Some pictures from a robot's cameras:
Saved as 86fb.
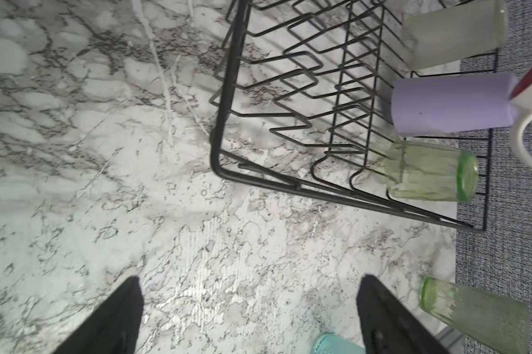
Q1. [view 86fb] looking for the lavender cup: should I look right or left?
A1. right

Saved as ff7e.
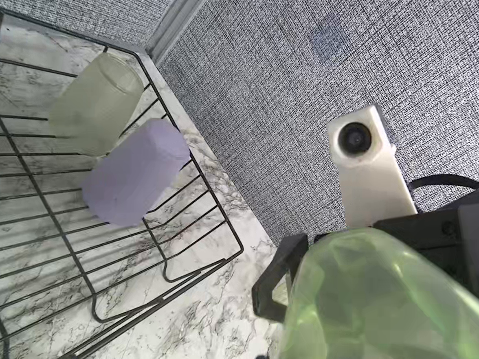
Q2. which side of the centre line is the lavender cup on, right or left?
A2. left

